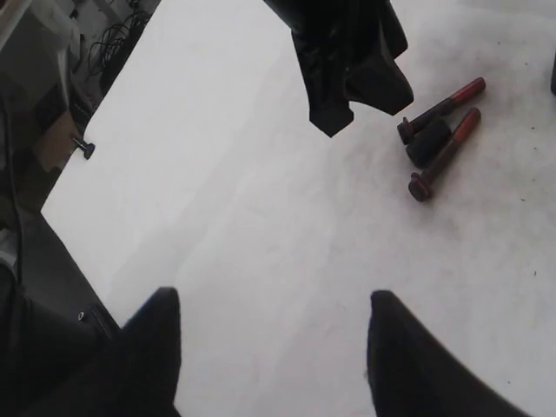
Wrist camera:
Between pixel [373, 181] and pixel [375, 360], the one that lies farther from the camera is pixel [373, 181].
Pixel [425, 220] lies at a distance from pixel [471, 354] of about 9.4 centimeters.
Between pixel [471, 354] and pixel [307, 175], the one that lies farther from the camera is pixel [307, 175].
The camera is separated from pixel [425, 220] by 31.2 centimeters.
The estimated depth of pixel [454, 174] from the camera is 31.7 centimeters.
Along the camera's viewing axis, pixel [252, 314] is 35.7 centimeters out.
